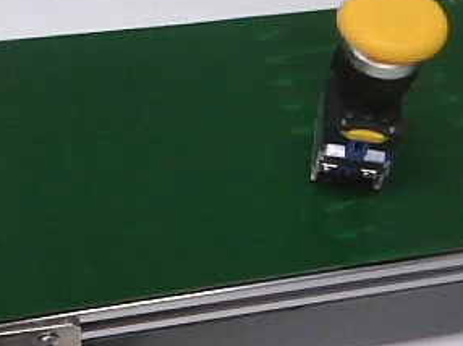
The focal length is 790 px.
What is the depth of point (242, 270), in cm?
30.6
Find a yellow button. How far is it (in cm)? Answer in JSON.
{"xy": [395, 25], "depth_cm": 28.2}
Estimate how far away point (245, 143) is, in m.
0.342
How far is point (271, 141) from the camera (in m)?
0.343
